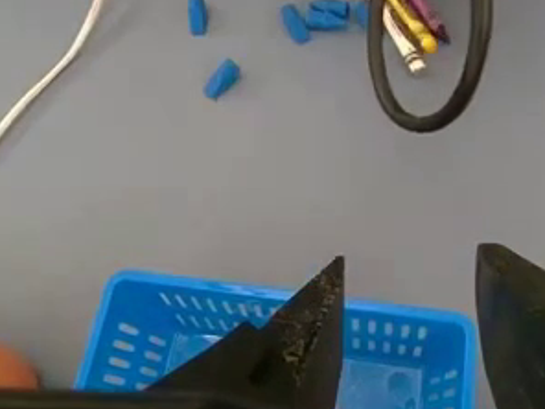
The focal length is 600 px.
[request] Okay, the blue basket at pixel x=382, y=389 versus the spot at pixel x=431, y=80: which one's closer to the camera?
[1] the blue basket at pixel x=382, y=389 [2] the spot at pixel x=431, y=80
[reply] 1
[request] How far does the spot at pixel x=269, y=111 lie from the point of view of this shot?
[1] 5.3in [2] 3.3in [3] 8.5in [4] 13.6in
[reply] 4
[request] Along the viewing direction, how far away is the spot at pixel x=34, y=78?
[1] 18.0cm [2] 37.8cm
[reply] 2
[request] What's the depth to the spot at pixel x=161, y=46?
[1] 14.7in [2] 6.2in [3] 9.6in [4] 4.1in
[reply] 1
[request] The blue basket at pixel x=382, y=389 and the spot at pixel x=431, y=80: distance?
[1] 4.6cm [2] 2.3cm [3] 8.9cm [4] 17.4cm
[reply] 4
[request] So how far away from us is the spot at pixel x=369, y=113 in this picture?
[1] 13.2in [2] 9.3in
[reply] 1
